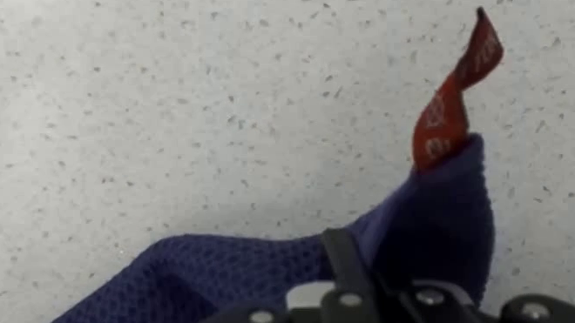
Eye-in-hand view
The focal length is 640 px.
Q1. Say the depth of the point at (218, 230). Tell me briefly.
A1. Roughly 23.9 cm from the viewpoint.

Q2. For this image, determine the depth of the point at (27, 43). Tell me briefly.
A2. About 21.9 cm from the camera.

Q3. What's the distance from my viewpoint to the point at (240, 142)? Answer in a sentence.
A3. It's about 23.2 cm away.

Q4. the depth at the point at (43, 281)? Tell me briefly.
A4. Maybe 23.8 cm.

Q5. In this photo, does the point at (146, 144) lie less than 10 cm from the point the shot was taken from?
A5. nope

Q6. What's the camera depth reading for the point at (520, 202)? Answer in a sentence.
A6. It's roughly 24.6 cm from the lens.

